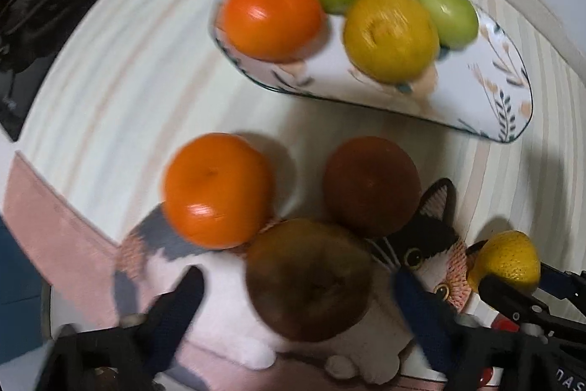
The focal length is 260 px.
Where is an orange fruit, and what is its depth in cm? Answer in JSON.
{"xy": [219, 191], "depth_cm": 11.5}
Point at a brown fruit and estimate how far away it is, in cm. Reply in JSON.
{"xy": [309, 280], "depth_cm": 10.6}
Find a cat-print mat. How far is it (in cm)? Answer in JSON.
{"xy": [434, 242], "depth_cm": 16.5}
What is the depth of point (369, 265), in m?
0.114
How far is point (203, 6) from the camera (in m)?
0.175
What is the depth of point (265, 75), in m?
0.148
